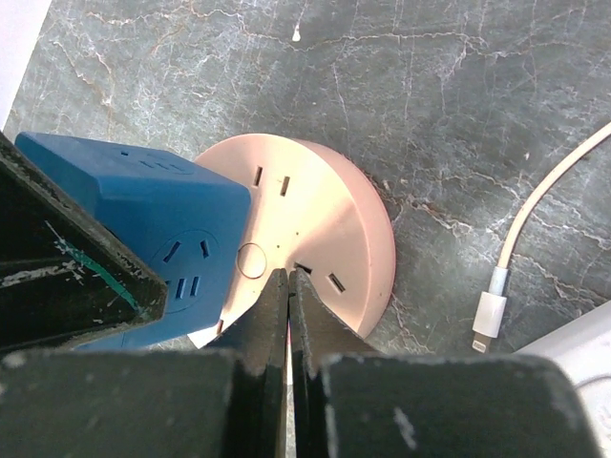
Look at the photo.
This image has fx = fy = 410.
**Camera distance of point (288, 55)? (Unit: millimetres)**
196

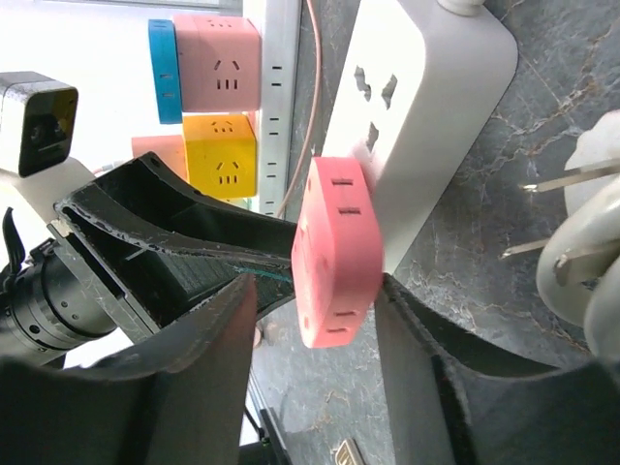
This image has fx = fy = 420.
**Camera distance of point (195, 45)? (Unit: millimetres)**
291

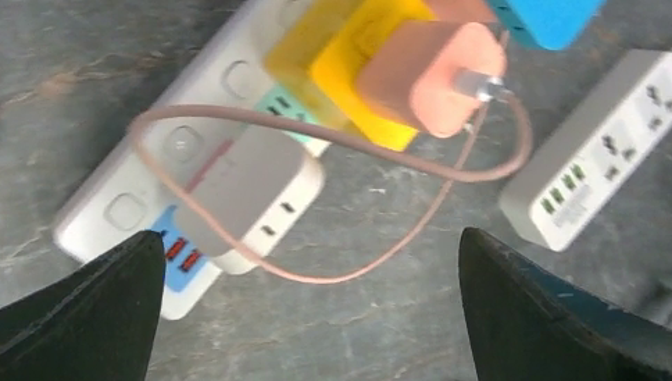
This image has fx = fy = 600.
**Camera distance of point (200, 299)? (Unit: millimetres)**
340

